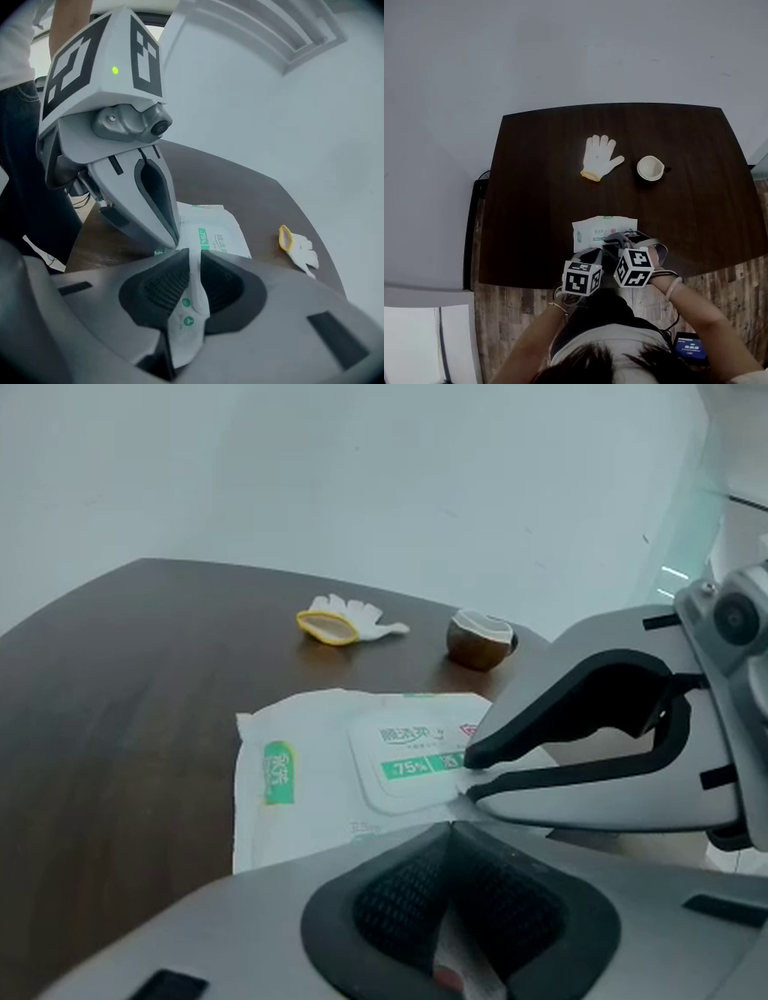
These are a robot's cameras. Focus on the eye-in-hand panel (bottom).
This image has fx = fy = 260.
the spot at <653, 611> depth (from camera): 3 in
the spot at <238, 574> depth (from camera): 20 in
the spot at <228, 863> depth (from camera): 4 in
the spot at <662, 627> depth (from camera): 3 in
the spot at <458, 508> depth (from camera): 25 in
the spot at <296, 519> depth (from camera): 22 in
